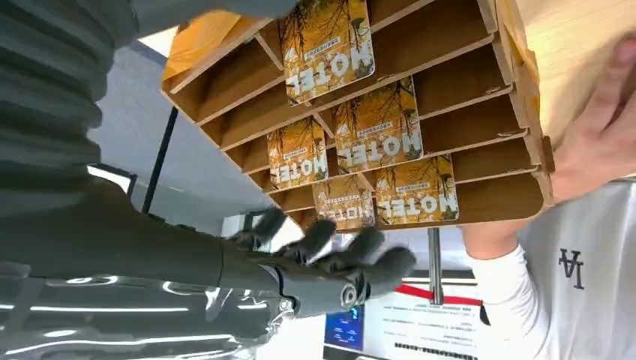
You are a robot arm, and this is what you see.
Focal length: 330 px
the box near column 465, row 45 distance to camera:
13.6 centimetres
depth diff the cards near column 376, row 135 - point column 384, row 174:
-4.0 centimetres
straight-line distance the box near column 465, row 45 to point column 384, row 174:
10.2 centimetres
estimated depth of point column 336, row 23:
15.0 centimetres
